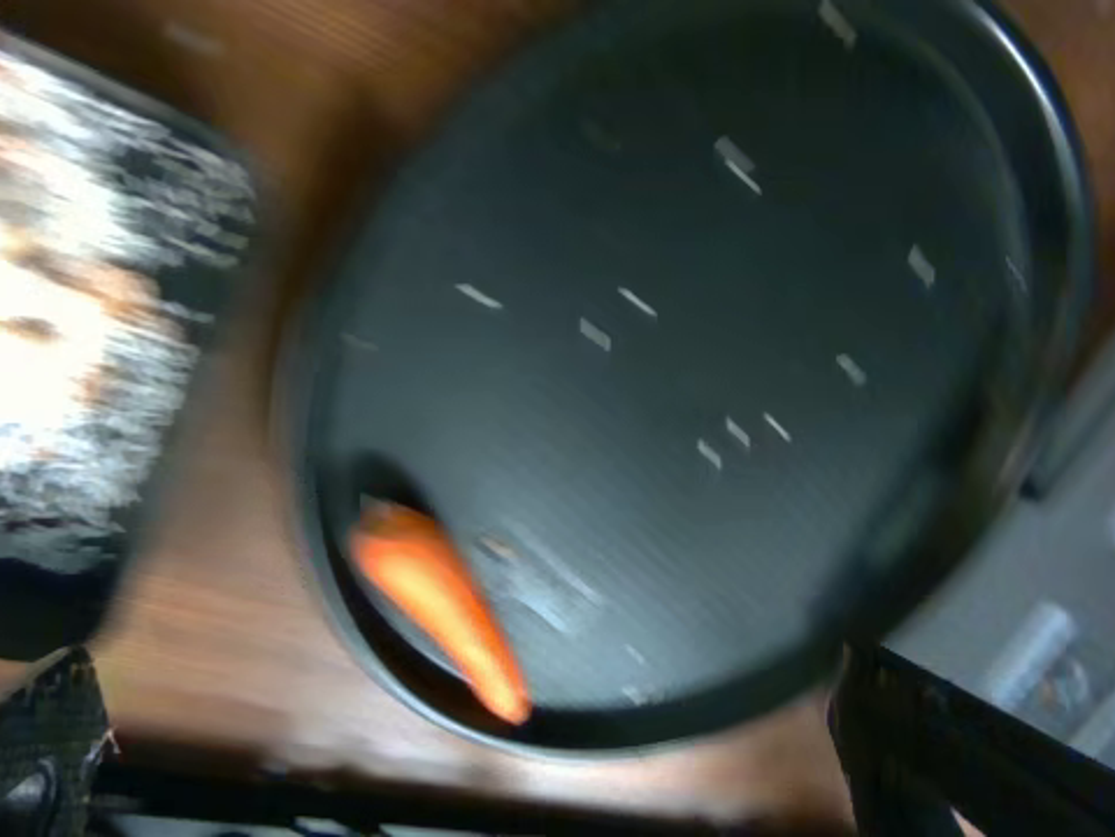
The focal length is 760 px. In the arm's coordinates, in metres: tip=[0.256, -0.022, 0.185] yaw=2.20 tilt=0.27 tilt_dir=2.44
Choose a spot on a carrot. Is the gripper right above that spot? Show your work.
Carrot: at (407, 559)
Going straight down, the gripper lands at: (330, 319)
Error right in the image: about 0.024 m
Error up in the image: about -0.096 m
Image right, in the arm's axes = (cos(yaw), sin(yaw)) = (cos(2.20), sin(2.20)) = (-0.589, 0.808)
Image up, in the arm's axes = (-sin(yaw), cos(yaw)) = (-0.808, -0.589)
Move = error right * image right + error up * image up = 0.024 * (-0.589, 0.808) + (-0.096) * (-0.808, -0.589) = (0.063, 0.076) m
Target = tip + move = (0.256, -0.022) + (0.063, 0.076) = (0.319, 0.054) m
Distance to move = sqrt(0.063^2 + 0.076^2) = 0.099 m
Lined up (within 0.02 m)? 0.099 >= 0.02, so no
